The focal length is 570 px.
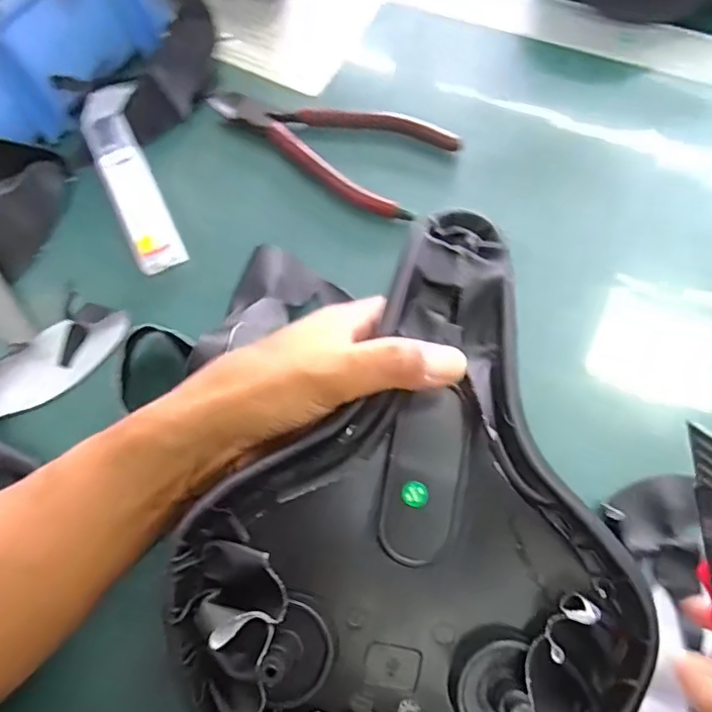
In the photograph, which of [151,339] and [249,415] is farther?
[151,339]

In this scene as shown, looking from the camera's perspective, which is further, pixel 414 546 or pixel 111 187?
pixel 111 187

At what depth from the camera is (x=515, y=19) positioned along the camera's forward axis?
1.314ft

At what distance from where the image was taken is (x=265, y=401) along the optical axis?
22.4cm

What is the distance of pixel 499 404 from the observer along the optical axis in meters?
0.228

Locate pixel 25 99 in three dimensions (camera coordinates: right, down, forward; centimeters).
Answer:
(-20.0, -15.5, 36.5)

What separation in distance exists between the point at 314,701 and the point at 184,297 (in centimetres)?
22.9

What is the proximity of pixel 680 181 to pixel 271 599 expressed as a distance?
0.340 meters

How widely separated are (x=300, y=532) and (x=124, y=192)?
9.53 inches

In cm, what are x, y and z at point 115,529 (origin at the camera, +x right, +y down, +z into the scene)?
(-9.8, 7.2, 23.2)

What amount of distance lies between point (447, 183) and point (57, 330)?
247mm

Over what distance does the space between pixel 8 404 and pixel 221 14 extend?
295mm

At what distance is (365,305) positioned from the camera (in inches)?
10.77

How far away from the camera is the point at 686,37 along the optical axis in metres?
0.397

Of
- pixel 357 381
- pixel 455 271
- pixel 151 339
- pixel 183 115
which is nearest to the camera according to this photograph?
pixel 357 381

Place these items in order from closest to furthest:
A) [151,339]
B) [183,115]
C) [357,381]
1. [357,381]
2. [151,339]
3. [183,115]

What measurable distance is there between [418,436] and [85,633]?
0.188m

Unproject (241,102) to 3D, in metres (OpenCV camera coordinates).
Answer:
(-0.073, -0.162, 0.381)

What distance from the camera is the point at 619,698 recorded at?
0.656ft

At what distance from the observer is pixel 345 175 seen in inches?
14.30

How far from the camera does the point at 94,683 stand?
26.4cm

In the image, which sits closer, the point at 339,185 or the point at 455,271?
the point at 455,271

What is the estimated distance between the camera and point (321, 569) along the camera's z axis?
9.04 inches
